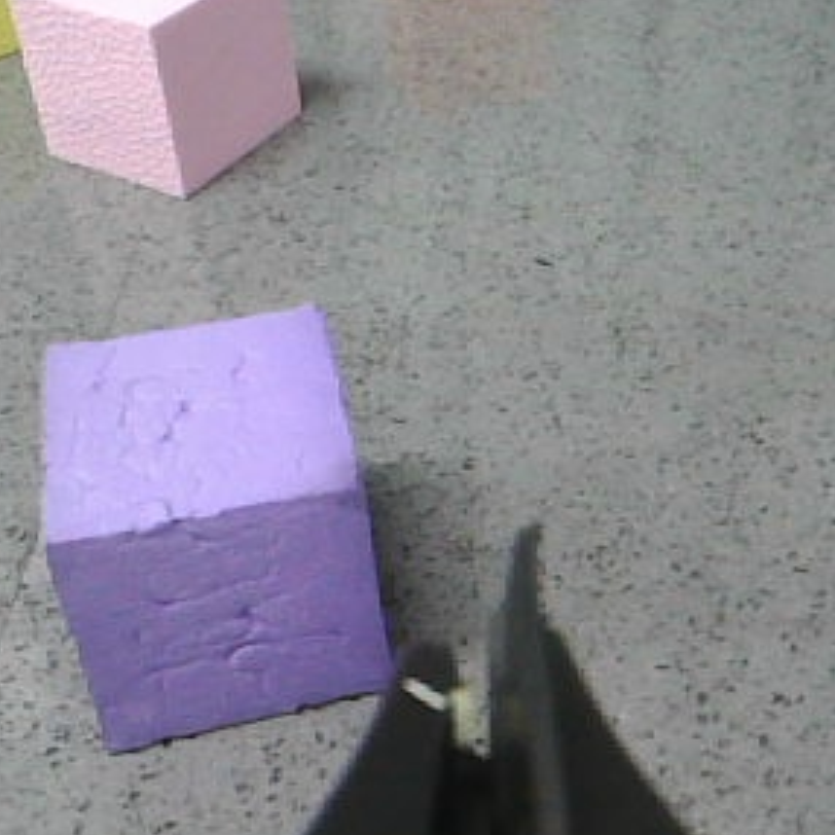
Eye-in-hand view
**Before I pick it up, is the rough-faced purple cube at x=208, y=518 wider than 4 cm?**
Yes

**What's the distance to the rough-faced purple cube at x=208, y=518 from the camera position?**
Approx. 0.260 m

